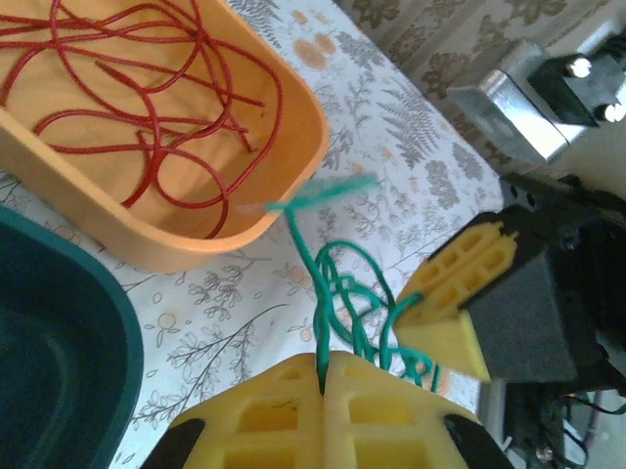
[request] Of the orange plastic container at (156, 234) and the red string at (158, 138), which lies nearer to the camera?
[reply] orange plastic container
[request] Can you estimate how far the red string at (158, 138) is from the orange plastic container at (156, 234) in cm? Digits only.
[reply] 5.8
